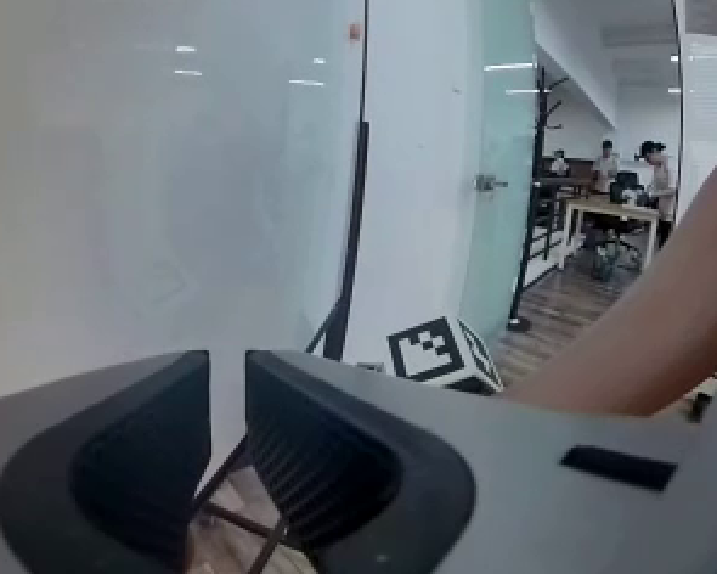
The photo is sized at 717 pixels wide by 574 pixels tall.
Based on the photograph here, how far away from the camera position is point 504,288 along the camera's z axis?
2561mm

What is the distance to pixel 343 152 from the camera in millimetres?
551

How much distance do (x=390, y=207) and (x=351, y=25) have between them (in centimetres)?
89.2

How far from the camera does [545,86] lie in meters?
2.461

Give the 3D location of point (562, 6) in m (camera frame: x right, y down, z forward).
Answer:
(1.647, -1.844, 2.161)

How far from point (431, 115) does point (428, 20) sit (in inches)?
14.75

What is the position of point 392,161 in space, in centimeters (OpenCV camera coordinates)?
(13.3, -42.9, 127.2)

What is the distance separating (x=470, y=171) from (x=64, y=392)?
188.1cm

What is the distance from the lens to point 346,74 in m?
0.490

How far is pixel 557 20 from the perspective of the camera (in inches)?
90.53

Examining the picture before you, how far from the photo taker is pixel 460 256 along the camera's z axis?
6.263 ft

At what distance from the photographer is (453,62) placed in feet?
4.620

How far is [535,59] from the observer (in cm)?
208.4

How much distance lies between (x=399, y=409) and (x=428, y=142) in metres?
1.485

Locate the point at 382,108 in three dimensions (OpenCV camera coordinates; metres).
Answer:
(0.106, -0.579, 1.147)

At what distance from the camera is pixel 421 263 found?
5.436 ft

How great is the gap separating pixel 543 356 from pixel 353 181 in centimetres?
235.6
